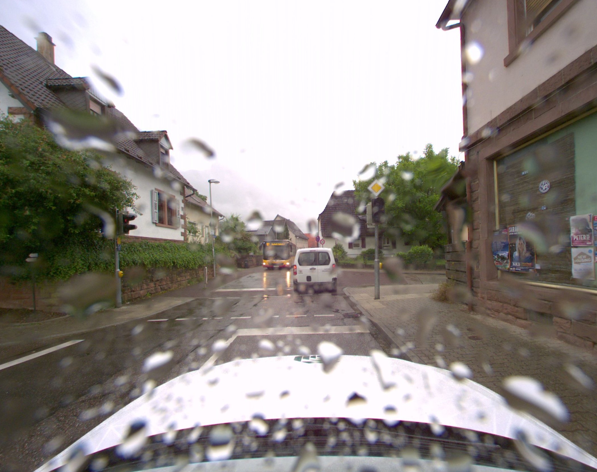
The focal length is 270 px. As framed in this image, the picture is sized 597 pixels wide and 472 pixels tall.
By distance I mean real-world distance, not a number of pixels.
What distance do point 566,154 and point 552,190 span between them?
0.52 m

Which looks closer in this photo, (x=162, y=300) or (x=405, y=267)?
(x=162, y=300)

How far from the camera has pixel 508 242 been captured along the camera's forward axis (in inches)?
193

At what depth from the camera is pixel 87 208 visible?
8136 millimetres

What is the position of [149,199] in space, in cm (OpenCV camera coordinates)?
(-802, -190, 1538)

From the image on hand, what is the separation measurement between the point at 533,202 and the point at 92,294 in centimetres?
1102

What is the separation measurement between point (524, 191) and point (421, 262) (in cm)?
1757

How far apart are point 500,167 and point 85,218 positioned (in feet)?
33.0

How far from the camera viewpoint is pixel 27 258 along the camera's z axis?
7.62 meters

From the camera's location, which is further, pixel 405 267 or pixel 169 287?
pixel 405 267

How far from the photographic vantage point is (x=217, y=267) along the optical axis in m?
19.2

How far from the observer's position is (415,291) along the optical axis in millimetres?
9257

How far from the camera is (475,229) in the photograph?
5.62m

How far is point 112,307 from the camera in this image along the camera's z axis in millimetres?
8671

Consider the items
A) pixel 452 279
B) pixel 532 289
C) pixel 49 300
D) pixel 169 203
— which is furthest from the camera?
pixel 169 203

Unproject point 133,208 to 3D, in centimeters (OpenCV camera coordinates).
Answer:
(-508, -83, 881)

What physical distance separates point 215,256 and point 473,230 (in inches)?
621

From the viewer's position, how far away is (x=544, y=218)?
417cm

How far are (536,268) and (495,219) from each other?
1253mm

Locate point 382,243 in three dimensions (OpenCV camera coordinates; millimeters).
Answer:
(10231, 968, 32320)

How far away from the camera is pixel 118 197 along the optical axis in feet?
26.2

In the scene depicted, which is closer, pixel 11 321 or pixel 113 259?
pixel 11 321

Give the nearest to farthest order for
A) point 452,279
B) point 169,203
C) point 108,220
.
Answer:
point 452,279
point 108,220
point 169,203
